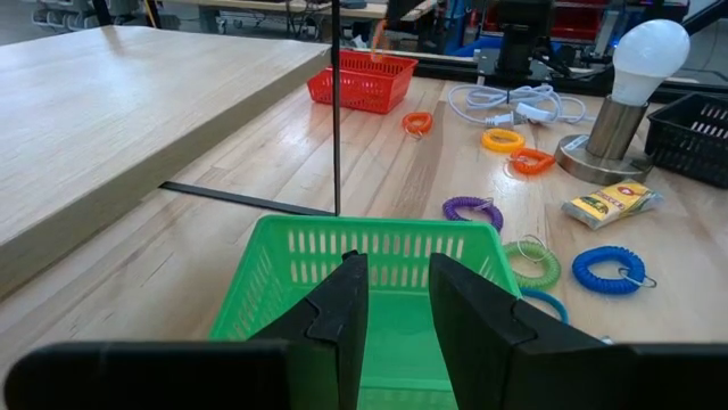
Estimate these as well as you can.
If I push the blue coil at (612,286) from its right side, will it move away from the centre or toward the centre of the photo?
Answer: toward the centre
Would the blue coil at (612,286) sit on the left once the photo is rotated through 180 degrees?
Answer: yes
